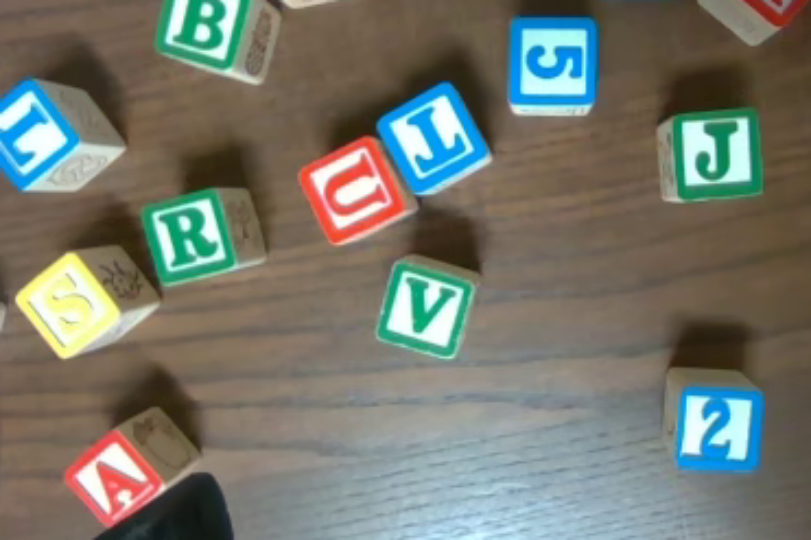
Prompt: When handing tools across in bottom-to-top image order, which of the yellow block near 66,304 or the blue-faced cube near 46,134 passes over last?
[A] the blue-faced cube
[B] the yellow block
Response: [A]

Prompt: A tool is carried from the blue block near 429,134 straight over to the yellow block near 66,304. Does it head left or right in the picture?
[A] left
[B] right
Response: [A]

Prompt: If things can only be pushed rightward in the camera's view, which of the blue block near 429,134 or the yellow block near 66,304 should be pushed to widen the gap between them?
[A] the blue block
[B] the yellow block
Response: [A]

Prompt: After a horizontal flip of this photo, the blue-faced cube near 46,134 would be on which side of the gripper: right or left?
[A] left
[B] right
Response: [B]

